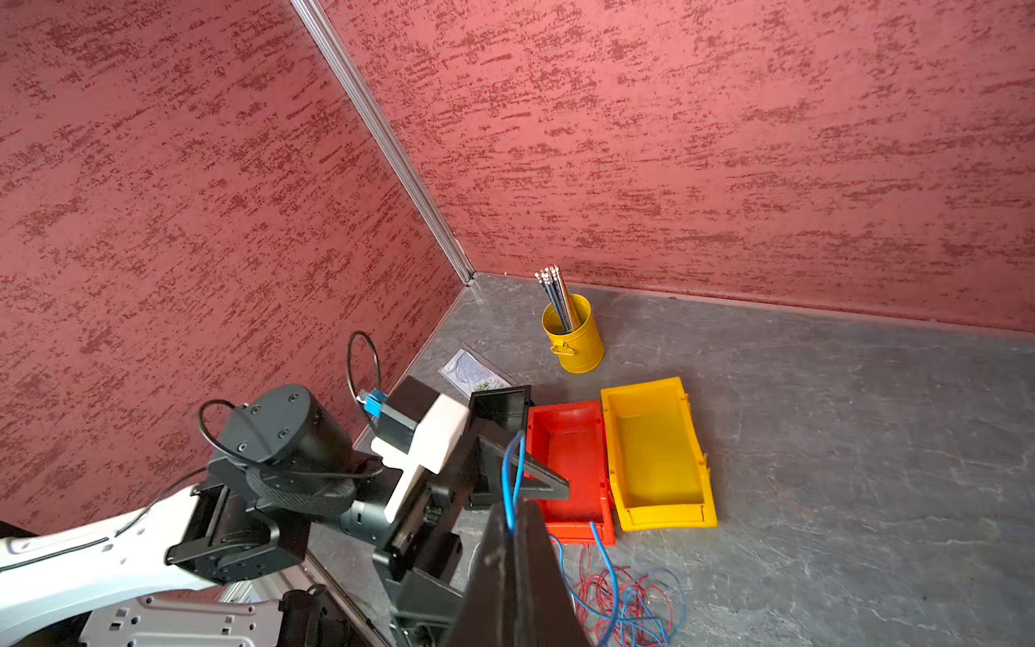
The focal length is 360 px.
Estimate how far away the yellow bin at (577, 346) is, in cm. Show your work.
True size ≈ 8.6 cm
Edge pixels: (551, 343), (596, 327)
Size in pixels = √((596 − 551)² + (343 − 327)²) = 48 px
Distance from the camera = focal length × true size ÷ size in pixels = 360 × 8.6 ÷ 48 = 64.5 cm
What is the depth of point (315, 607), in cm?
51.7
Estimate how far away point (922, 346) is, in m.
0.52
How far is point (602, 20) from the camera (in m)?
0.48
